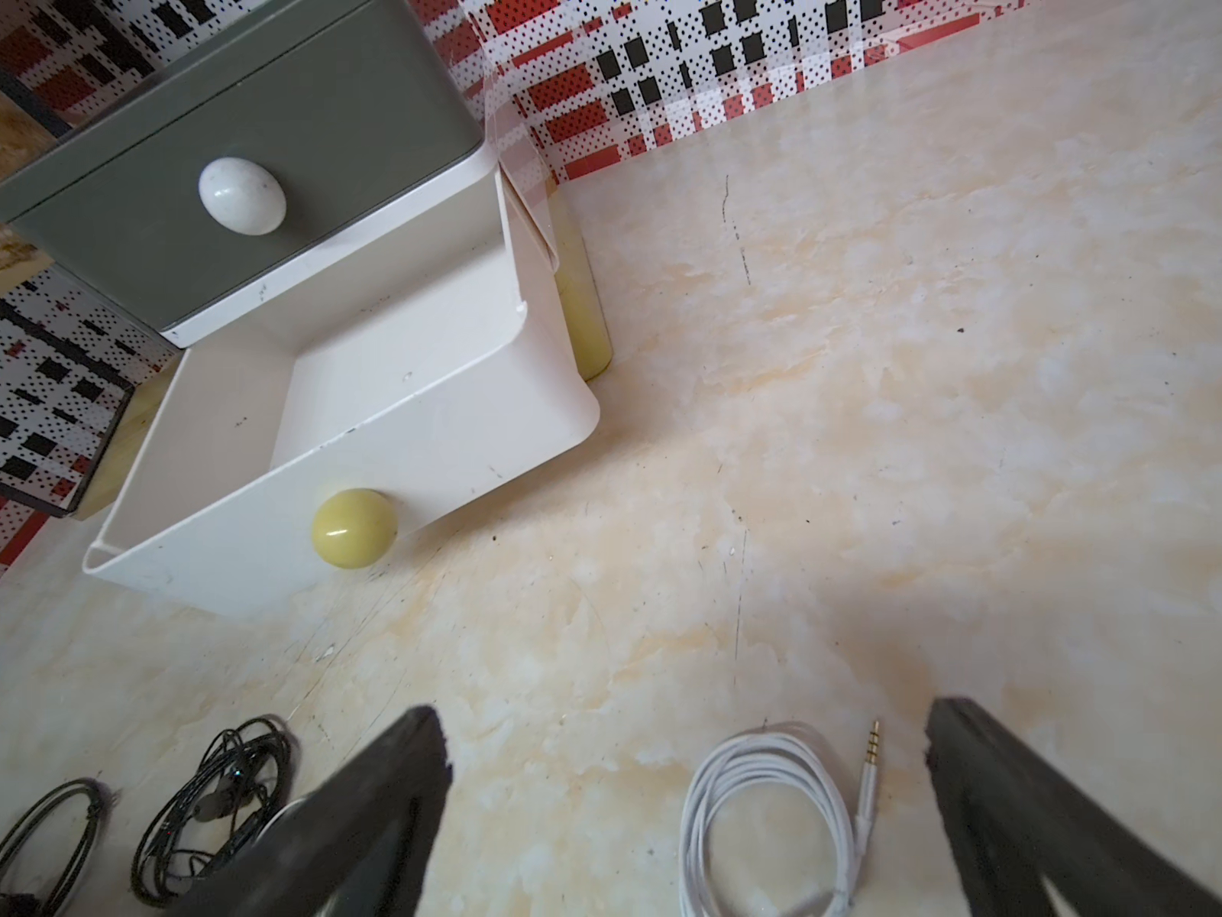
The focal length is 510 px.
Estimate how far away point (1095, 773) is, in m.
0.169
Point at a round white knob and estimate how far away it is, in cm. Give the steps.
Pixel: (244, 199)
Opposite edges: (226, 227), (257, 165)
Apparent span = √((257 - 226)² + (227 - 165)²) = 69 px
Actual span ≈ 2.8 cm
Depth = focal length · actual span / apparent span = 510 · 2.8 / 69 = 20.7 cm
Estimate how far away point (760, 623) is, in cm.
23.3
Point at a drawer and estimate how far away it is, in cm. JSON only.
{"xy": [345, 116], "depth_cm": 22.7}
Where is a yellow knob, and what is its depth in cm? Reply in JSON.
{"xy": [355, 523], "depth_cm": 19.5}
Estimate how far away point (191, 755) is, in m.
0.303
